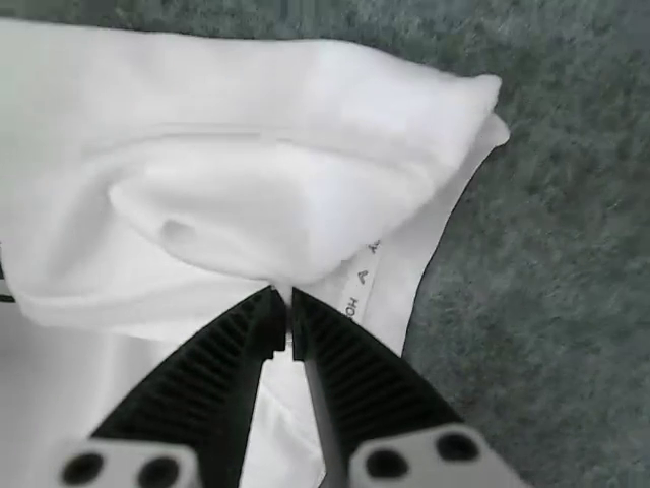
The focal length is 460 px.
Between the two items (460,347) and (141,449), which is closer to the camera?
(141,449)

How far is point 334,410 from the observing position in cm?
9.0

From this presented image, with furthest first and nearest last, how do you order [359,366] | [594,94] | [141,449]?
[594,94]
[359,366]
[141,449]

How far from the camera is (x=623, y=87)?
151mm

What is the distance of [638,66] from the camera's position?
0.485 ft

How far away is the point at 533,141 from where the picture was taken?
0.519 ft

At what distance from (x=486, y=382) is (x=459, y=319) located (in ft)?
0.112

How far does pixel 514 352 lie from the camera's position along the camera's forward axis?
190mm

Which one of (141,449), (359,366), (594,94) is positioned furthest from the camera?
(594,94)

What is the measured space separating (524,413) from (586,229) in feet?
0.283

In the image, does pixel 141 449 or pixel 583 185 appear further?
pixel 583 185

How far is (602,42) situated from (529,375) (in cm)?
12.9

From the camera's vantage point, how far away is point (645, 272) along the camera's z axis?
0.575 feet

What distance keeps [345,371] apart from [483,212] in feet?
0.312

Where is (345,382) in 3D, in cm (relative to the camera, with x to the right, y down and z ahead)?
(0.6, 3.0, 9.6)

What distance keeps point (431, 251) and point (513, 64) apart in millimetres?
68

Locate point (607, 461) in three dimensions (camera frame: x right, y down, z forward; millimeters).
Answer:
(132, 102, 210)

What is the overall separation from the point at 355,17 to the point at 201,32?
0.161ft

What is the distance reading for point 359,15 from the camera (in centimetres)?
14.5

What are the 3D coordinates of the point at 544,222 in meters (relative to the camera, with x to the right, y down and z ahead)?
(0.082, -0.005, 0.169)

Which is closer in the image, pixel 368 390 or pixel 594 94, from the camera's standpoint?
pixel 368 390

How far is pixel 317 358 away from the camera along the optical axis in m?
0.105

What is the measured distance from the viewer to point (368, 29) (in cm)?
14.6
